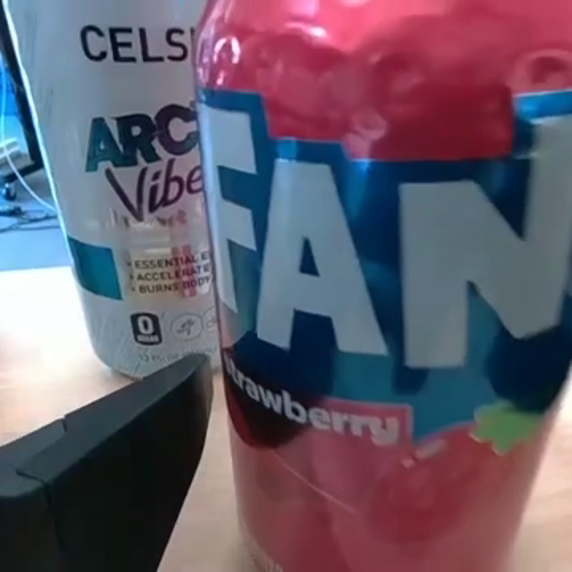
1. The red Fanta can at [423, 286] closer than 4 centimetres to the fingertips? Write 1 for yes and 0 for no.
0
